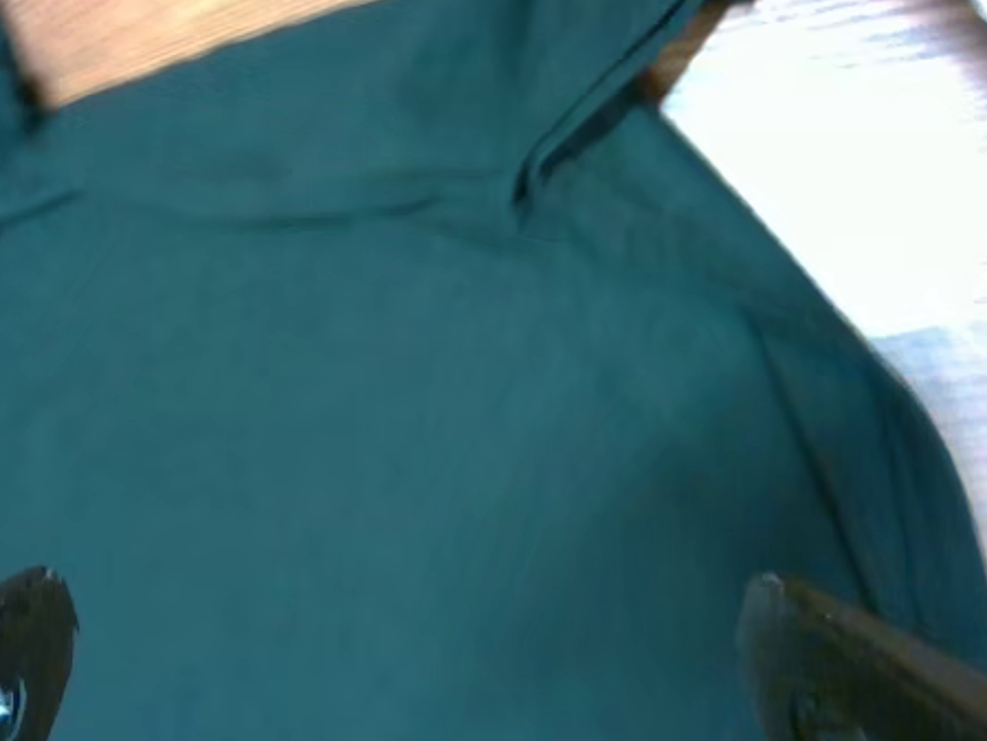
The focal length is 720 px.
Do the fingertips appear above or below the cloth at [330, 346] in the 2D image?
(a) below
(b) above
a
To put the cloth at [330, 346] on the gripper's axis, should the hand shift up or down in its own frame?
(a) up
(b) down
b
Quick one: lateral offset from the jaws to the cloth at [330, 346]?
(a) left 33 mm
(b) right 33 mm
a
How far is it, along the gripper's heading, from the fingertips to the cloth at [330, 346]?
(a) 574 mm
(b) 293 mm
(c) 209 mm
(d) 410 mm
c
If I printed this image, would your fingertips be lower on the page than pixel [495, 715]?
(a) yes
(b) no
b
